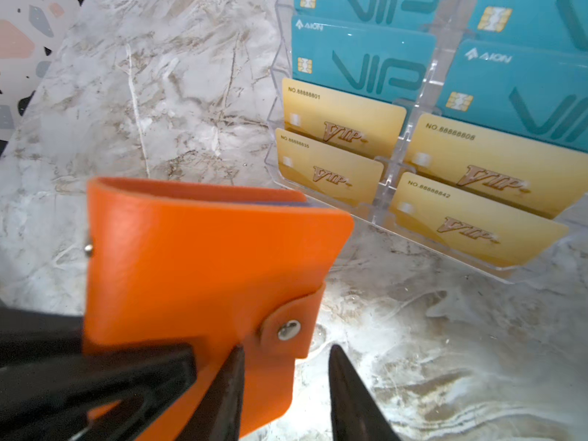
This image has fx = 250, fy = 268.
the card holder at pixel x=206, y=259 side relative to gripper (left/right): left
